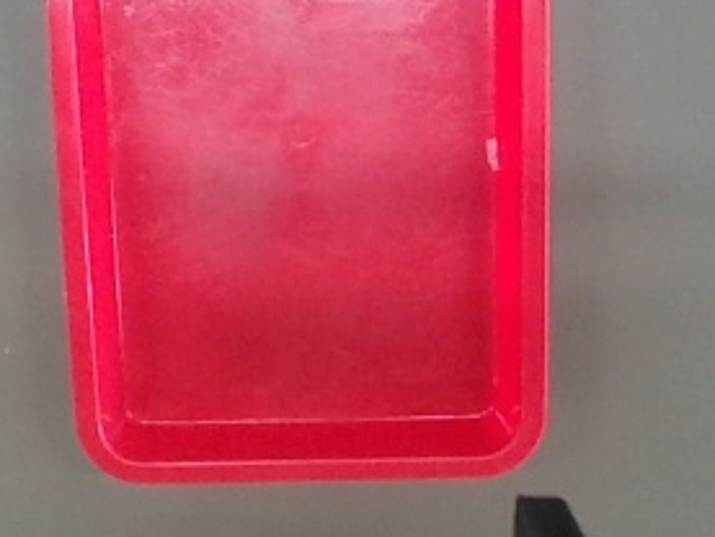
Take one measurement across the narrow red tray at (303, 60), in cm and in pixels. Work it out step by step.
Actual size ≈ 26.4 cm
Edges: (61, 180), (546, 172)
Size in pixels = √((546 - 61)² + (180 - 172)²) = 485 px
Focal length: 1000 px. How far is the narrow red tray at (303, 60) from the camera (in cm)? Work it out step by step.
Distance = focal length · actual size / size in pixels = 1000 · 26.4 / 485 = 54.4 cm
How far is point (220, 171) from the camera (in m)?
0.571
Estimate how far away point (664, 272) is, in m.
0.571
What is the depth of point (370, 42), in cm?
55.8
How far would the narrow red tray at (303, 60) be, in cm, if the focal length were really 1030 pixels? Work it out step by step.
Distance = focal length · actual size / size in pixels = 1030 · 26.4 / 485 = 56.1 cm
